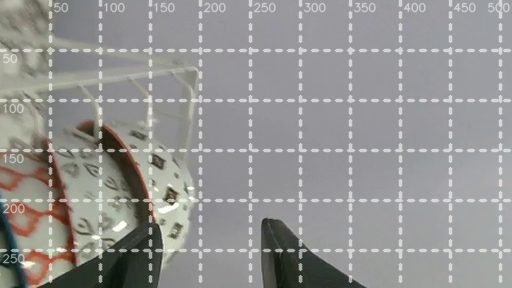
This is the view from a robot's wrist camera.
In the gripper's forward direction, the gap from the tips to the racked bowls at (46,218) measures 3 cm.
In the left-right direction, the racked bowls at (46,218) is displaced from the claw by 8 cm to the left.
